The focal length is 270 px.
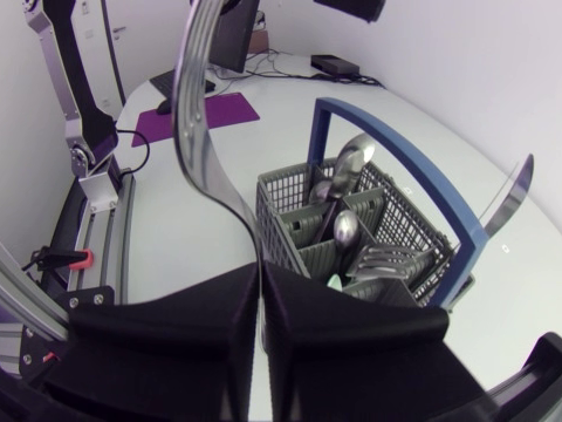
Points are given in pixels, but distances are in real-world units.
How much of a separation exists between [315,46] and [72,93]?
1.386 metres

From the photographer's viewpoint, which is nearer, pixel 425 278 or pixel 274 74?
pixel 425 278

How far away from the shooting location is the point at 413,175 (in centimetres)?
15.6

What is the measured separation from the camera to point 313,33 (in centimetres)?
126.5

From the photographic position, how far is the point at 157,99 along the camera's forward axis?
0.858 m

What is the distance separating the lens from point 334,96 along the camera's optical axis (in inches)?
32.58

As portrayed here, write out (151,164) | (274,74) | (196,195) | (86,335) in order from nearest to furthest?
(86,335)
(196,195)
(151,164)
(274,74)

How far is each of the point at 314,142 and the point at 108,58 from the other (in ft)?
9.316

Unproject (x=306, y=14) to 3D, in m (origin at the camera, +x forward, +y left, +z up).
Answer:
(1.251, -0.168, 1.147)

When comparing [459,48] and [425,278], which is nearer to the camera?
[425,278]

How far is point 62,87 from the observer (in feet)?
0.810

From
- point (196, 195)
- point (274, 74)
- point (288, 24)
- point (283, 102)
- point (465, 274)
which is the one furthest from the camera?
point (288, 24)

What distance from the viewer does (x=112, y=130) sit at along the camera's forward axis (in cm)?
34.9

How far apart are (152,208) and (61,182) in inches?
68.55

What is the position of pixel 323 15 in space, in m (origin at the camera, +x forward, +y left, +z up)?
(1.102, -0.241, 1.007)

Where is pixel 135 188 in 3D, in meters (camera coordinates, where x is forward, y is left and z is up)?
(0.471, 0.289, 0.043)

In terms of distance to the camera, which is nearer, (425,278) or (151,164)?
(425,278)

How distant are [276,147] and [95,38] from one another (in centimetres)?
268.3

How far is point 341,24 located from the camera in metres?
1.007

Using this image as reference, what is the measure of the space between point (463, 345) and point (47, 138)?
223.2 centimetres

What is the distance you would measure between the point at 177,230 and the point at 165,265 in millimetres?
68

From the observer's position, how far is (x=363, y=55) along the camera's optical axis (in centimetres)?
97.0

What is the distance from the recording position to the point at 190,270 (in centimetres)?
34.8
